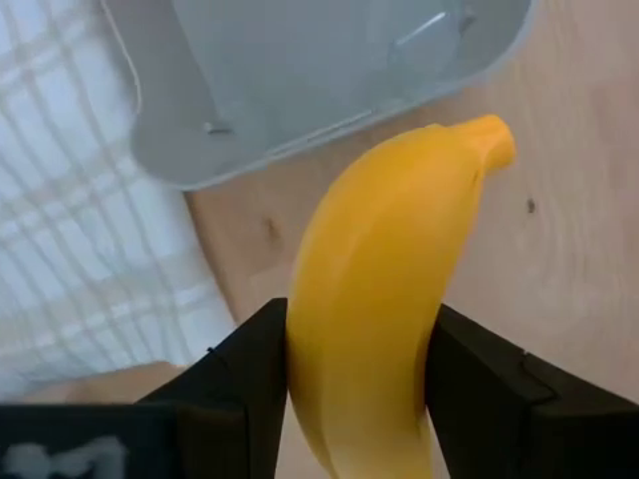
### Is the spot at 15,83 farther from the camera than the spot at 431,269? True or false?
True

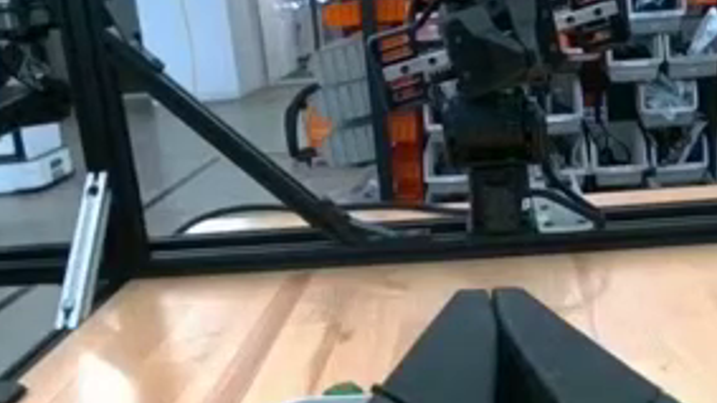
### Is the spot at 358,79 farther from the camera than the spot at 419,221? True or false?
True

